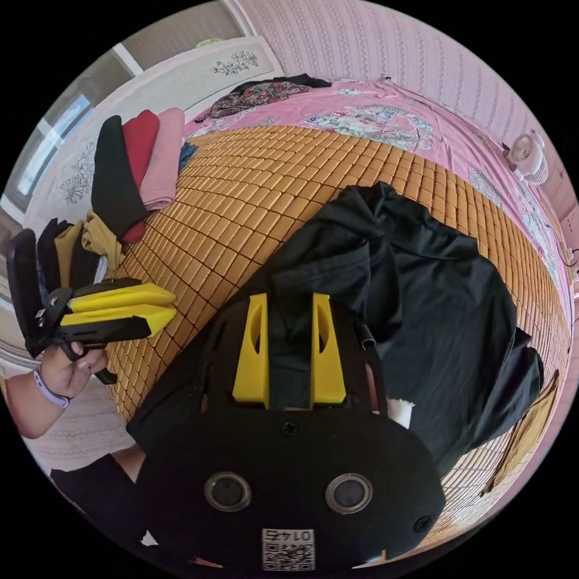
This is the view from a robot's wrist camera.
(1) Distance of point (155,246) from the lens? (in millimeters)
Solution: The camera is 252 millimeters from point (155,246).
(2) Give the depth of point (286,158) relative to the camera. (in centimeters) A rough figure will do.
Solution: It's about 25 centimeters away.
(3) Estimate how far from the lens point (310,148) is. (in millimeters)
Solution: Roughly 246 millimeters from the viewpoint.
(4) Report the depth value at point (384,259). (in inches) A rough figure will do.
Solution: It's roughly 6 inches from the lens.
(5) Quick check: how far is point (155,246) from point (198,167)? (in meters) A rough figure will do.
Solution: The distance is about 0.22 meters.
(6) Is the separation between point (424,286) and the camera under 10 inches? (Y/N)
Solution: Y.
